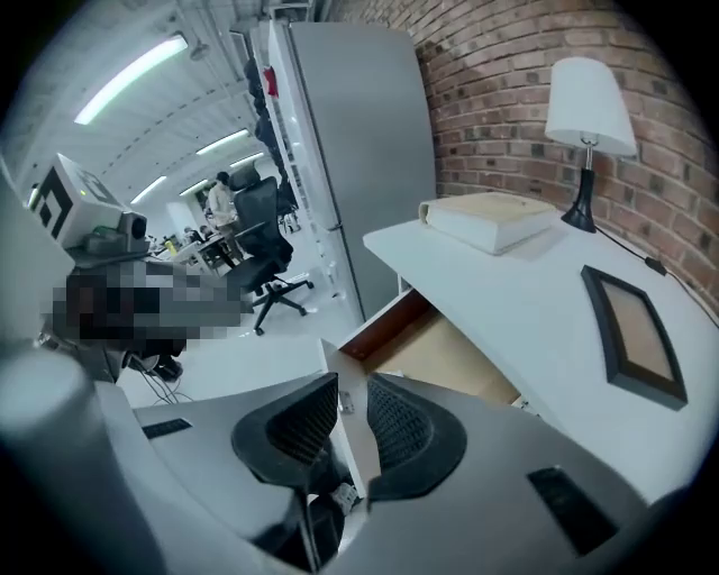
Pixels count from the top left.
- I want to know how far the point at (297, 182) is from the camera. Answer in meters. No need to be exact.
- about 0.90 meters
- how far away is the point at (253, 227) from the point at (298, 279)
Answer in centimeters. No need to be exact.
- about 95 centimeters
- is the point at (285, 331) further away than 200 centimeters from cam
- no
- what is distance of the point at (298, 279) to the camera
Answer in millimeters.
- about 1783 millimeters
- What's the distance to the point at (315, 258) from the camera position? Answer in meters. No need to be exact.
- about 2.09 meters
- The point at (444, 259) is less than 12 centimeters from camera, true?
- no
